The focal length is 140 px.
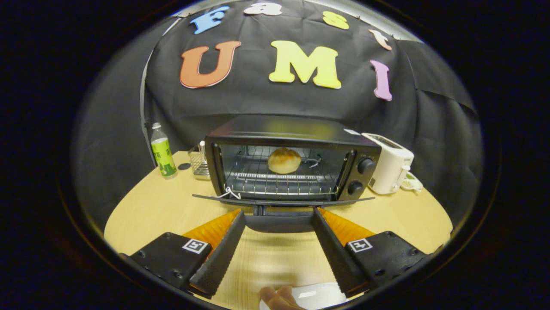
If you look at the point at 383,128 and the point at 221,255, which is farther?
the point at 383,128

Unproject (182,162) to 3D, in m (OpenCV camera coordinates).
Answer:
(-0.387, 0.007, 0.473)

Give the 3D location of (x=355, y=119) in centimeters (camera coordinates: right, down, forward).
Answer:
(38.4, -24.0, 60.0)

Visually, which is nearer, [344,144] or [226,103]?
[344,144]

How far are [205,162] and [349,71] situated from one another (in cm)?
79.3

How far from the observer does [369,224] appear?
9.65 inches

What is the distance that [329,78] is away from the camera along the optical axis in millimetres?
523

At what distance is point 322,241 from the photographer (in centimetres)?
10.4

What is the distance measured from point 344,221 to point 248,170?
0.29 metres

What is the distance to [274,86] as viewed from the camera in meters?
0.53

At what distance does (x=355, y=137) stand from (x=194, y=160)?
1.411 feet

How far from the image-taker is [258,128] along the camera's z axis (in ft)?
0.82

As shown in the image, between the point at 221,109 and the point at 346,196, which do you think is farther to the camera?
the point at 221,109

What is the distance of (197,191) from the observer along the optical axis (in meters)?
0.34

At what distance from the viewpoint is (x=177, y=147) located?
59.2 centimetres

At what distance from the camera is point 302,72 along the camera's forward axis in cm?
51.0

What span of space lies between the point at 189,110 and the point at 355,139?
662 mm

